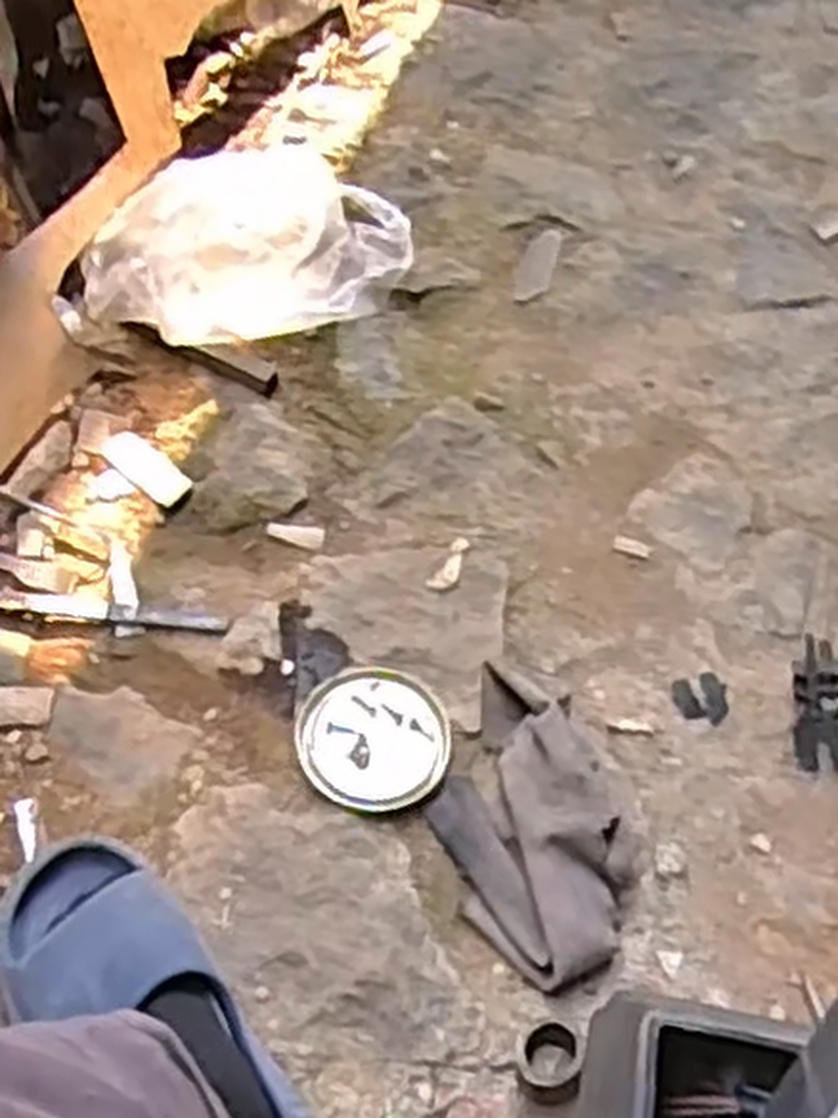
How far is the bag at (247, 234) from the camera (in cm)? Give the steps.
Edges: (80, 266), (410, 224)
Actual size: about 28.5 cm
Size in the image = sqrt((410 - 80)^2 + (266 - 224)^2) = 333 px
Focal length: about 1280 px
Distance from the camera = focal length * actual size / size in the image = 1280 * 28.5 / 333 = 109.5 cm
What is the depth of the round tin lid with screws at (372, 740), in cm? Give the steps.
Edges: (293, 740), (452, 740)
Actual size: about 11.2 cm
Size in the image = 452 - 293 = 159 px
Distance from the camera = focal length * actual size / size in the image = 1280 * 11.2 / 159 = 90.2 cm
